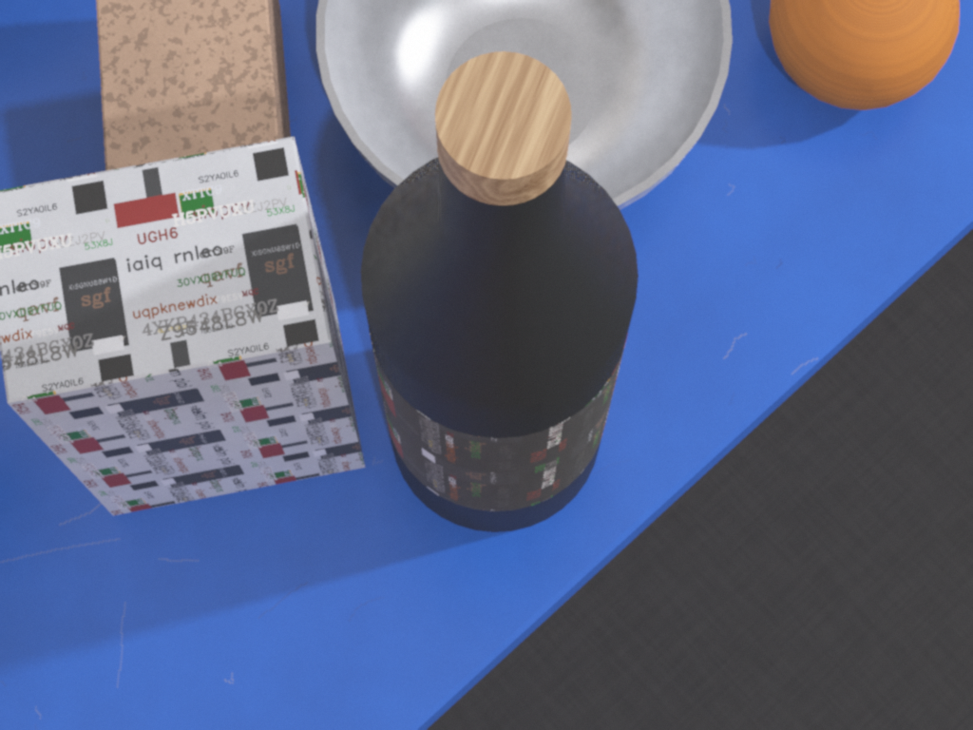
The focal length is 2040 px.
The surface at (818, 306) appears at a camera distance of 0.750 m.
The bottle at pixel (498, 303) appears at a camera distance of 0.514 m.
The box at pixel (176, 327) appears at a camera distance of 0.572 m.
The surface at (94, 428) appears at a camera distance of 0.611 m.
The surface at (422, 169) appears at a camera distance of 0.556 m.
